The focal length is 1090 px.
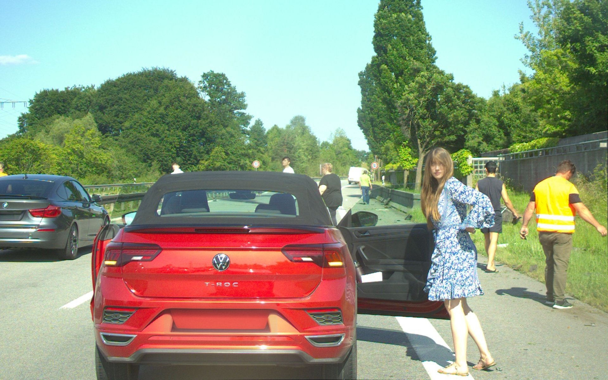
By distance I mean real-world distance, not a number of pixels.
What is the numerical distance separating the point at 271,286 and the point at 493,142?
152 ft

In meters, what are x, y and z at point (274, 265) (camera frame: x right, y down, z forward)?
(-0.17, 0.50, 6.84)

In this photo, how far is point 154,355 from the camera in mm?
6807

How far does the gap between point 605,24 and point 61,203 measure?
58.8ft

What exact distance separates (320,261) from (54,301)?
22.3ft

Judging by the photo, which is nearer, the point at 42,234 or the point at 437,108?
the point at 42,234

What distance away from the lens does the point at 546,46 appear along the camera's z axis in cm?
4359

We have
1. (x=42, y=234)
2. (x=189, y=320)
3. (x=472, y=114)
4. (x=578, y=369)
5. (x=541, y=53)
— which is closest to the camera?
(x=189, y=320)

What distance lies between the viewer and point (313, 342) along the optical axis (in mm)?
6779

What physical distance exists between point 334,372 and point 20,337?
3.95 meters

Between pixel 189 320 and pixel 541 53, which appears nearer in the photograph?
pixel 189 320

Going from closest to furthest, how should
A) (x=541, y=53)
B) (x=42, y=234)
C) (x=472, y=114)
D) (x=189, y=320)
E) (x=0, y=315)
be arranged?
(x=189, y=320) → (x=0, y=315) → (x=42, y=234) → (x=541, y=53) → (x=472, y=114)

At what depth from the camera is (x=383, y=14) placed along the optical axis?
64940 millimetres

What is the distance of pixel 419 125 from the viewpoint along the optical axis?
54.7 metres

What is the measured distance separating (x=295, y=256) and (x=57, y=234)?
11.8 m

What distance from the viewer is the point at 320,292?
687cm

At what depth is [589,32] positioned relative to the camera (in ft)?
98.9

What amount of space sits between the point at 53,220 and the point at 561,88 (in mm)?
26241

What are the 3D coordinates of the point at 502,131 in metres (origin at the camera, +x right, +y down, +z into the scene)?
(9.50, -2.56, 51.48)

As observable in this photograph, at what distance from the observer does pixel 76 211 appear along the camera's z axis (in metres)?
18.6

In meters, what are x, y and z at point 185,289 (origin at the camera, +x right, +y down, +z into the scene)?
(-0.73, 0.65, 6.84)

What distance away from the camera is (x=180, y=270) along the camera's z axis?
269 inches

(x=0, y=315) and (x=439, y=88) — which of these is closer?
(x=0, y=315)
